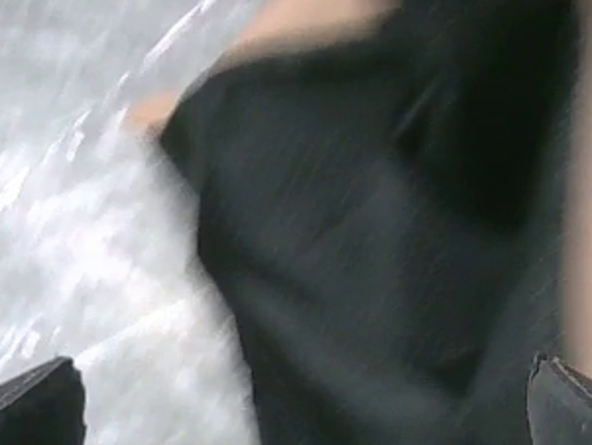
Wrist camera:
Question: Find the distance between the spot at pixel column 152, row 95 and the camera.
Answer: 564 mm

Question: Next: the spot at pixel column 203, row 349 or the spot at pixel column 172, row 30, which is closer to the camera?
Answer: The spot at pixel column 203, row 349

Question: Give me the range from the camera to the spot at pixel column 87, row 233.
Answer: 525 mm

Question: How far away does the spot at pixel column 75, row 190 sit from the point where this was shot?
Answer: 536 mm

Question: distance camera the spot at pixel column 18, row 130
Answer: 550 mm

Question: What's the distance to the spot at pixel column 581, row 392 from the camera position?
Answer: 118 mm

